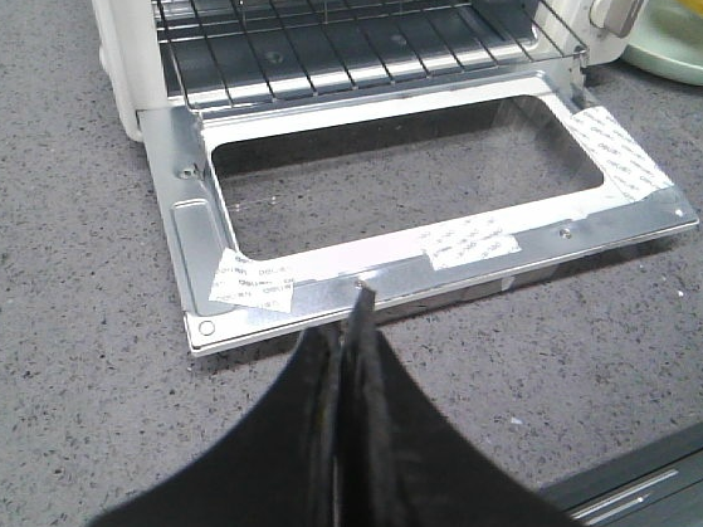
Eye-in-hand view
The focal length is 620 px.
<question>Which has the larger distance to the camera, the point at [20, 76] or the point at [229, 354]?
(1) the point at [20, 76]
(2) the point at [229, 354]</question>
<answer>1</answer>
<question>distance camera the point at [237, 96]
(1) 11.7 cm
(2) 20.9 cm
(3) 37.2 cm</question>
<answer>3</answer>
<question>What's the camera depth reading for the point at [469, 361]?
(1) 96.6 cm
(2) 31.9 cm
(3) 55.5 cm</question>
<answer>2</answer>
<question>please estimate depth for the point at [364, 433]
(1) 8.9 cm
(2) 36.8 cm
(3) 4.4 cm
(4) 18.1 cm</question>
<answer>1</answer>
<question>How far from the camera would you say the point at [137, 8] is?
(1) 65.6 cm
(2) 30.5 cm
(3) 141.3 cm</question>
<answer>2</answer>
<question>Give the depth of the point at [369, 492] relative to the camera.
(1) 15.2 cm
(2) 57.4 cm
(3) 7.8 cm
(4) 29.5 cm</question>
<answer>3</answer>
